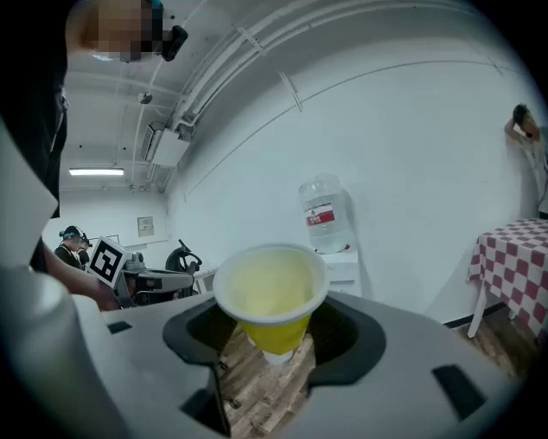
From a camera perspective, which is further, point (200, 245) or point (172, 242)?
point (172, 242)

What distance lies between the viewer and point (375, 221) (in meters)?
0.70

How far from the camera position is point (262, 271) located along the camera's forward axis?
100 mm

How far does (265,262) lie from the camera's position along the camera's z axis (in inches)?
4.03

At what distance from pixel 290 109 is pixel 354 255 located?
4.036 ft

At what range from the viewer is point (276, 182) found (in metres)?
1.08

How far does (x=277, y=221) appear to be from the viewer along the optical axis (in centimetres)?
110.0

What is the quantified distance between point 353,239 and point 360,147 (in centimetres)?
60.8

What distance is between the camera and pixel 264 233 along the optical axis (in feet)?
3.88

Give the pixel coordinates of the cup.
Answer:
(270, 295)

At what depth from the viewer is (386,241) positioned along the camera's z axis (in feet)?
2.19

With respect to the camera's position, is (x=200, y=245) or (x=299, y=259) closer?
(x=299, y=259)

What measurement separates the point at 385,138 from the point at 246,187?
3.927 ft

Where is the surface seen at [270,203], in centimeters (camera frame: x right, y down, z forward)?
(-3.4, -13.5, 112.9)

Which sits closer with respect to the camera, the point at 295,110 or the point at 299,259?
the point at 299,259

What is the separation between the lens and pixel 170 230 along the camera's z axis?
268.1cm

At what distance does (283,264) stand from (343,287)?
69.3cm

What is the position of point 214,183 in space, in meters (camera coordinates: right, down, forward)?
(-0.753, -0.465, 1.553)
